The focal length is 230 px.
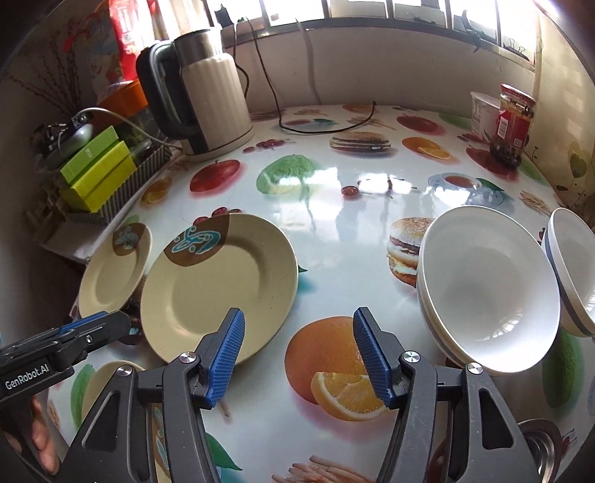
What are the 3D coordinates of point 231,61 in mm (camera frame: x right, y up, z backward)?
(-111, 323, -274)

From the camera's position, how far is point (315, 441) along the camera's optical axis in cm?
10.7

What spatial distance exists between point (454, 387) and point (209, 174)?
0.368 m

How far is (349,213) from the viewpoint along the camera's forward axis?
22.0 centimetres

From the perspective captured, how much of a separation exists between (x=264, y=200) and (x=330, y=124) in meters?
0.233

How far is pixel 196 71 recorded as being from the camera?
0.785 feet

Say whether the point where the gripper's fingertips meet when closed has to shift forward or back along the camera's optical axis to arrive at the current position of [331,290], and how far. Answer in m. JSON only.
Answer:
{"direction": "forward", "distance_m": 0.044}

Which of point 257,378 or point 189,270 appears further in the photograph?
point 189,270

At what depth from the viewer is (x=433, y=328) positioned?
94 millimetres

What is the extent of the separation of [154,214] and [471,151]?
51.1 cm

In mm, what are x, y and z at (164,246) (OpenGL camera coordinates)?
(-158, 8, -240)

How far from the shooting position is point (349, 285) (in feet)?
0.565

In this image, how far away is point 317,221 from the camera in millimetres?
219

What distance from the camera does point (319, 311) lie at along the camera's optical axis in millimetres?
164

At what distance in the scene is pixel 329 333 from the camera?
152 millimetres

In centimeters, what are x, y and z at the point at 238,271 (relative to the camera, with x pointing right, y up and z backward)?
(-4.9, -1.6, -18.9)

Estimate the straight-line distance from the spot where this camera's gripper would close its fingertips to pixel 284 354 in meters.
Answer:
0.041

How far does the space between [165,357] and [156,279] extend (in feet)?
0.263

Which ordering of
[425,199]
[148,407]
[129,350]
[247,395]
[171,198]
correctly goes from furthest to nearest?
[171,198] > [425,199] > [129,350] > [247,395] > [148,407]

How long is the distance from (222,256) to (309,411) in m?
0.147

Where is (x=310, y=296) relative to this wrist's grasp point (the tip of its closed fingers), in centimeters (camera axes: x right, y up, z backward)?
(0.9, 0.3, -4.4)

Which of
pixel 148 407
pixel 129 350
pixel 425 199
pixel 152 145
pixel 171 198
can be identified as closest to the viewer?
pixel 148 407

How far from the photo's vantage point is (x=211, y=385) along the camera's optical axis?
67 mm

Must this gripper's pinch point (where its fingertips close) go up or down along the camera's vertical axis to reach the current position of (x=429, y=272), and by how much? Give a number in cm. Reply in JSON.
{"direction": "up", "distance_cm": 2.5}

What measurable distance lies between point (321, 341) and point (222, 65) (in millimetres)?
401

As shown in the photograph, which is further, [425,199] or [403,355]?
[425,199]
